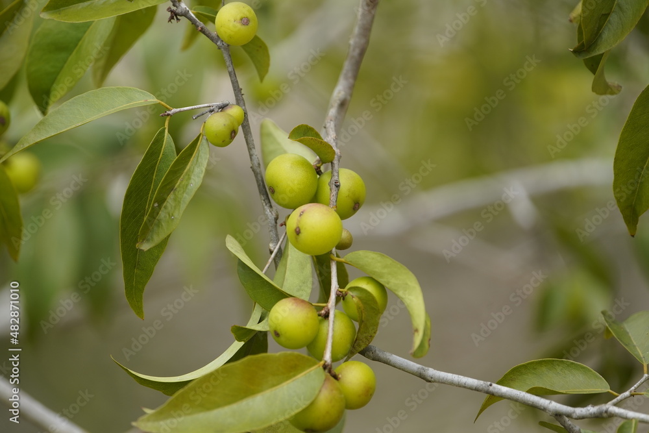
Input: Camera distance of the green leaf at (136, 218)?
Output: About 26 cm.
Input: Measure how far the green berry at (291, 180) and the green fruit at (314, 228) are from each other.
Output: Somewhere around 3 cm.
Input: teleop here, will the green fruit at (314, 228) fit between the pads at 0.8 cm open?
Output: No
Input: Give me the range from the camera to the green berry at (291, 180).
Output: Somewhere near 26 cm.
